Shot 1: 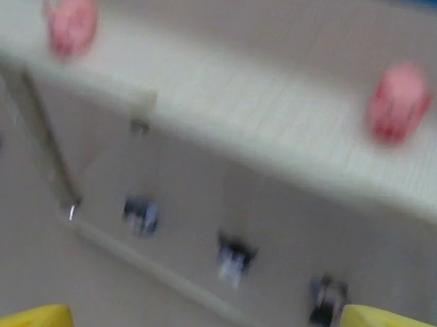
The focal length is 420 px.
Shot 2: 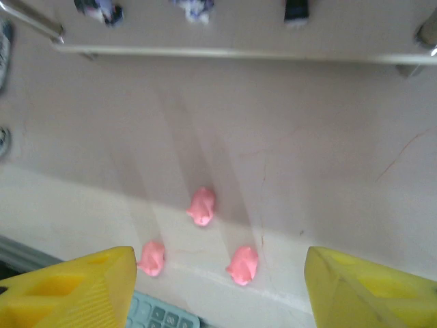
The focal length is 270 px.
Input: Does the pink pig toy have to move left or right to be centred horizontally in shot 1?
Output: Left.
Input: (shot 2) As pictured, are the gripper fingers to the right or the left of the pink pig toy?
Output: Right.
